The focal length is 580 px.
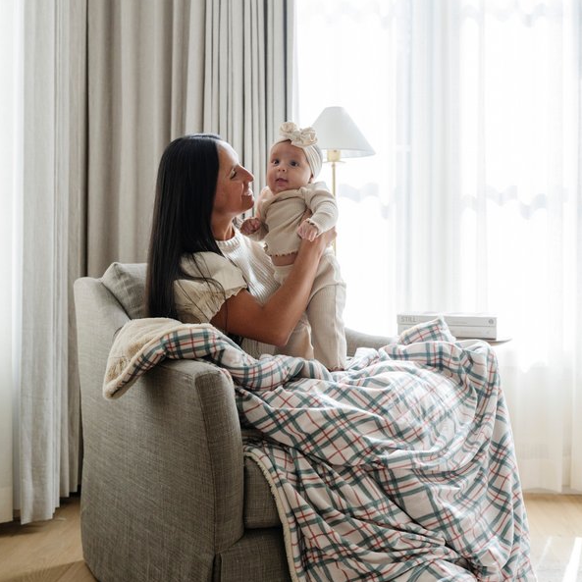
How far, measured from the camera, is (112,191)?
232 centimetres

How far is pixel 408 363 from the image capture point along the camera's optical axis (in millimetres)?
1423

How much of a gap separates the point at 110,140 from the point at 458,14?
60.1 inches

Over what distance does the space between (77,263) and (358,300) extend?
3.78 ft

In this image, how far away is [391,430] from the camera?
1150 mm

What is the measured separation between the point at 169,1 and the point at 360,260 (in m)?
1.31

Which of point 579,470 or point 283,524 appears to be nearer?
point 283,524

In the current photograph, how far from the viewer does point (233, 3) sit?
7.57 feet

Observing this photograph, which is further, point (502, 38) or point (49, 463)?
point (502, 38)

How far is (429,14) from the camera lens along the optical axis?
2.44 meters

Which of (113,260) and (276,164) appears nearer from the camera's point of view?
(276,164)

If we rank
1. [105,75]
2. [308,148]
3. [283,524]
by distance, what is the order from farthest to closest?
[105,75], [308,148], [283,524]

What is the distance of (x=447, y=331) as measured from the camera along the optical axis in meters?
1.59

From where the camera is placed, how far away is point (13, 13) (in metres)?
1.84

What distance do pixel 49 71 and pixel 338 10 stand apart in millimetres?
1192

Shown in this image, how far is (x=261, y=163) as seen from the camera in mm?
2346

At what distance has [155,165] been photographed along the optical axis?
90.8 inches

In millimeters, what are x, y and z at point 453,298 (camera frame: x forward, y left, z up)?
(2450, -685, -33)

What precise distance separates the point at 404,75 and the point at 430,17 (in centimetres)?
26

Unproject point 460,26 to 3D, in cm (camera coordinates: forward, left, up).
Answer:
(242, -71, 110)

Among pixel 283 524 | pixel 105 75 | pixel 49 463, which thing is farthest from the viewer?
pixel 105 75

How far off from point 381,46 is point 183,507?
6.73 ft

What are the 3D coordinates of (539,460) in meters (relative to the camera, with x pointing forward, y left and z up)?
(2.39, -1.02, -0.70)
